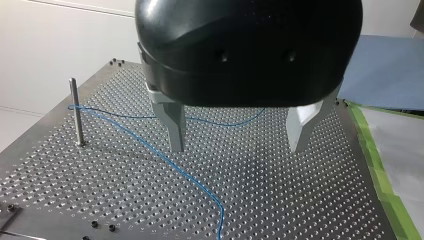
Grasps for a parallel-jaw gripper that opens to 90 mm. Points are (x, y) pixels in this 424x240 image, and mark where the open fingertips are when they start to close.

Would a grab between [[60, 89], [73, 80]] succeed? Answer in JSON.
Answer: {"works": false, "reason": "misses"}

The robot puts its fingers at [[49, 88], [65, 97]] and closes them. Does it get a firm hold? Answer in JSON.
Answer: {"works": false, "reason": "misses"}

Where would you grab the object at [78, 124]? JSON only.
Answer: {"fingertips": [[64, 95], [84, 90]]}

